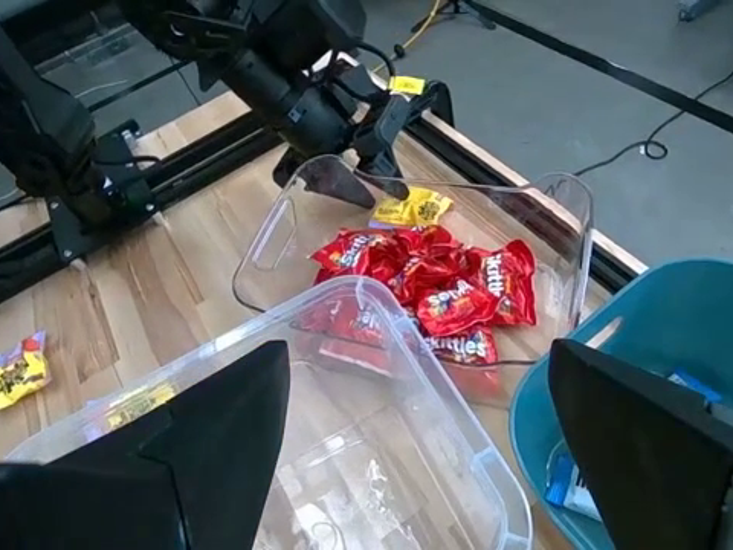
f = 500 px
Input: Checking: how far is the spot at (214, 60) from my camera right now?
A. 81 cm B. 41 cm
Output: B
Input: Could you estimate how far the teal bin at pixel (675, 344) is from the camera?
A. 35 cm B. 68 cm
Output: A
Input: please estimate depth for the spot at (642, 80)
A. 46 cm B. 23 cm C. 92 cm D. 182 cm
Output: D
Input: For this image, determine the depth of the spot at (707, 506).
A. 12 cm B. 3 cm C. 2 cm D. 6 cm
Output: D
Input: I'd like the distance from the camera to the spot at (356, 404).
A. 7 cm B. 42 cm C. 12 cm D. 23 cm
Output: B
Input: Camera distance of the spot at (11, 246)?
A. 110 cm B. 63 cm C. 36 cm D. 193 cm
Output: B
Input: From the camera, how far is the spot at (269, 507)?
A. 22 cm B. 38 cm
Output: B
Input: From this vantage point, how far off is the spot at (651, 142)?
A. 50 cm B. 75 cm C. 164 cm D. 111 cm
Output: C
